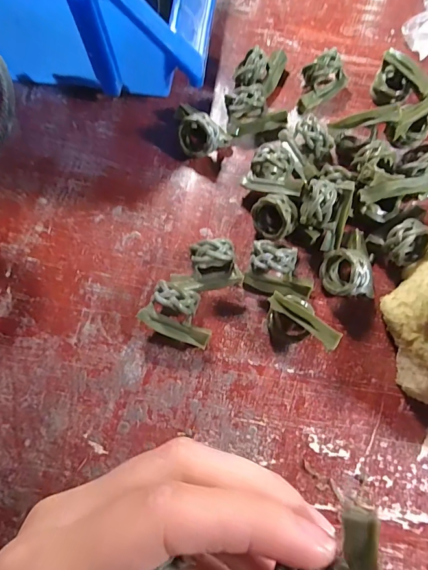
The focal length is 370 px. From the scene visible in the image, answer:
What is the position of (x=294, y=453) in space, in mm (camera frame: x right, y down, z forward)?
(40, 85, 187)

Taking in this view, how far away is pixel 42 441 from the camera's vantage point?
0.189 m

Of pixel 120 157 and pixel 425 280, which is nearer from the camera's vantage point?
pixel 425 280

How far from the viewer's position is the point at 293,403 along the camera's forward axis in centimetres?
19.4

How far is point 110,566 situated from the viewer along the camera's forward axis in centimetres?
8.7

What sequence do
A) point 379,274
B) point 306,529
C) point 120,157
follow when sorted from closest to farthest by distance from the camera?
point 306,529
point 379,274
point 120,157

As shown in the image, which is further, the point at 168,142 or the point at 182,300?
the point at 168,142

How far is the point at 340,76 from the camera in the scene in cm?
24.0

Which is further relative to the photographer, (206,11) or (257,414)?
(206,11)

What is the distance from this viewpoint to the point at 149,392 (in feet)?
0.642

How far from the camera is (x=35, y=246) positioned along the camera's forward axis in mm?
219

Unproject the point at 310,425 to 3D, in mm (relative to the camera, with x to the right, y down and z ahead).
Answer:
(50, 72, 191)

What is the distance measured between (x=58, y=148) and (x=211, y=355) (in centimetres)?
16.4

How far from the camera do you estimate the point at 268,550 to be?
8.8 cm

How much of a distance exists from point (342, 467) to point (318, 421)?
2.4 cm

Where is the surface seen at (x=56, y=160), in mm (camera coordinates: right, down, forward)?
(-100, -79, 236)

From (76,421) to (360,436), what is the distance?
14.6 centimetres

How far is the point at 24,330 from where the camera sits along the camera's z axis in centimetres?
20.5

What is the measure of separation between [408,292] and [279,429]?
0.097 metres

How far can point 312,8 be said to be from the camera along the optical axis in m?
0.267

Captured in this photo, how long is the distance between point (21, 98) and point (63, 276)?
13.1 centimetres

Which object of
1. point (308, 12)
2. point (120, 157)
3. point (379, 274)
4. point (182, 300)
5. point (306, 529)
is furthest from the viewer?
point (308, 12)

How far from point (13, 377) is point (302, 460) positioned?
156 mm
